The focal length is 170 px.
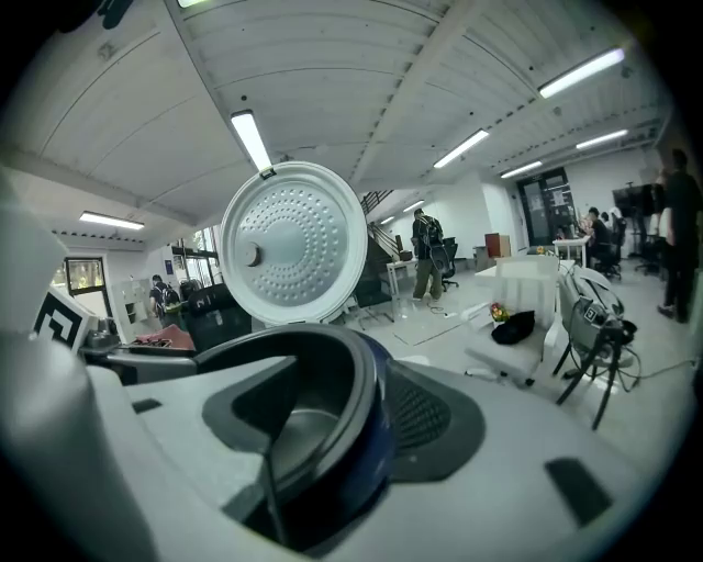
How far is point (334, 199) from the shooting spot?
230 mm

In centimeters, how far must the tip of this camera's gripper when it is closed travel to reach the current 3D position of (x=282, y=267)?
19.3

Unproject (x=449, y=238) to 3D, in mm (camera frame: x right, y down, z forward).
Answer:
(2119, -829, 2865)

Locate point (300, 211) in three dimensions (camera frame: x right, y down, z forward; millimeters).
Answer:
(-64, -109, 244)

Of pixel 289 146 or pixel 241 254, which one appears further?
pixel 289 146

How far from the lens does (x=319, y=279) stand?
252 mm

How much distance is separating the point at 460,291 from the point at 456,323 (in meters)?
1.380

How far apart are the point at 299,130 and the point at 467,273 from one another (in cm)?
492.3

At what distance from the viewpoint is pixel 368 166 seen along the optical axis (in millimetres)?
2758

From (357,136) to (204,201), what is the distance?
9.640ft

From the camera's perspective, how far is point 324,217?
23.9 cm

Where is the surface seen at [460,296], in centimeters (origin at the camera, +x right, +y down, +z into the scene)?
(217.0, 29.2, 263.8)

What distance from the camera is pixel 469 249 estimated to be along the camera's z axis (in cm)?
416.1

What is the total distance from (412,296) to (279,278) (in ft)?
11.474

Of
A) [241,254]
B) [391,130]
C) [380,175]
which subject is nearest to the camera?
[241,254]

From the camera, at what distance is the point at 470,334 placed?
3.130 ft

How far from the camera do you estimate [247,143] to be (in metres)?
1.274

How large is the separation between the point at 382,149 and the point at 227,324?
3.367 m

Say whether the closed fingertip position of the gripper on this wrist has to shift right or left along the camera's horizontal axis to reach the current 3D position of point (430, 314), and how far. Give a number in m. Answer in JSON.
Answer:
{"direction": "right", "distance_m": 1.365}

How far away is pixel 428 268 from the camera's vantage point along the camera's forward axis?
2755 mm

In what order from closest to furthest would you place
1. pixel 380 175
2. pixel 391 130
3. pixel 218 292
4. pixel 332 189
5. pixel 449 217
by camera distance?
pixel 332 189, pixel 218 292, pixel 391 130, pixel 380 175, pixel 449 217

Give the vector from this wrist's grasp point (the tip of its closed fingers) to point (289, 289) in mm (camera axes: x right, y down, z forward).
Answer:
(-77, -40, 155)

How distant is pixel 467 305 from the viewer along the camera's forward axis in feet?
7.261

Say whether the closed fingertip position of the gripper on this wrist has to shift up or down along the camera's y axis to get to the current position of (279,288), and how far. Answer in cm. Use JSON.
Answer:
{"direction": "up", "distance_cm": 4.1}

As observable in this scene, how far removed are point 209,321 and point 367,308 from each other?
108.57 inches

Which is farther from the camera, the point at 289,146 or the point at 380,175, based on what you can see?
the point at 380,175

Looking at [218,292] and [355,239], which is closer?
[355,239]
